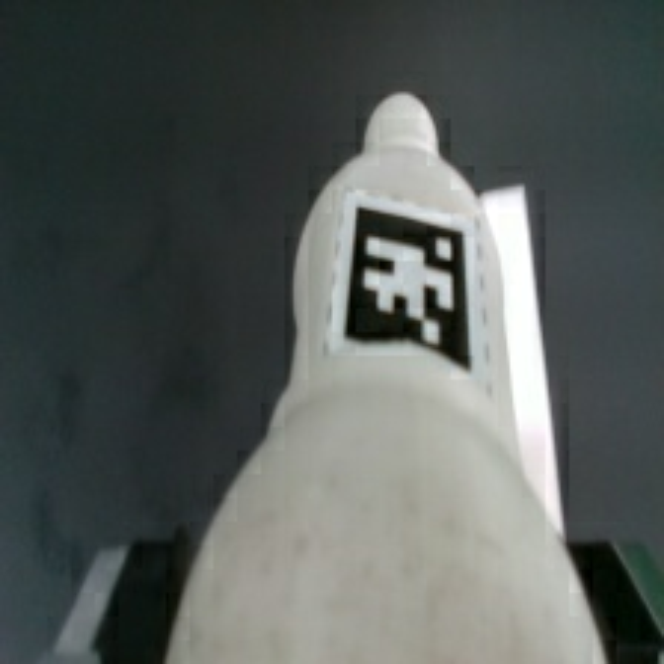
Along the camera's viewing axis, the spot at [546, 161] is 0.25 meters out.
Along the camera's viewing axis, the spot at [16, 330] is 0.17 meters out.
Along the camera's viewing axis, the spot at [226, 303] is 0.19 meters out.
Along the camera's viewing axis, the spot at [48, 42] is 0.18 meters out.
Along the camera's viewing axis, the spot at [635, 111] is 0.27 meters out.
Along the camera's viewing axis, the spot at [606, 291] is 0.25 meters out.
